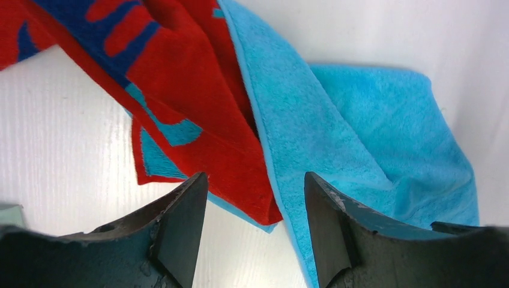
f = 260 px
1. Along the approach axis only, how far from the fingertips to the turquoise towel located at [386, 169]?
Around 2.7 inches forward.
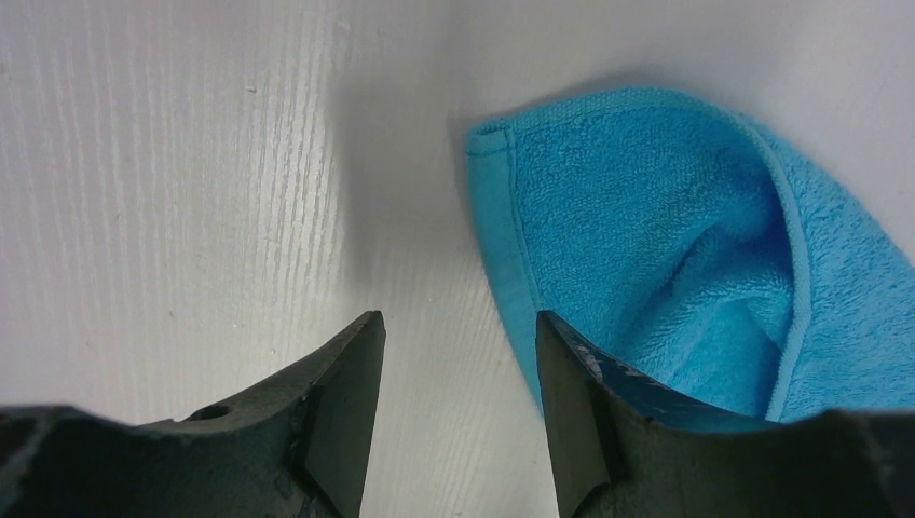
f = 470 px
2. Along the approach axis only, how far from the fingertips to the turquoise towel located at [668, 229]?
Around 1.1 inches forward.
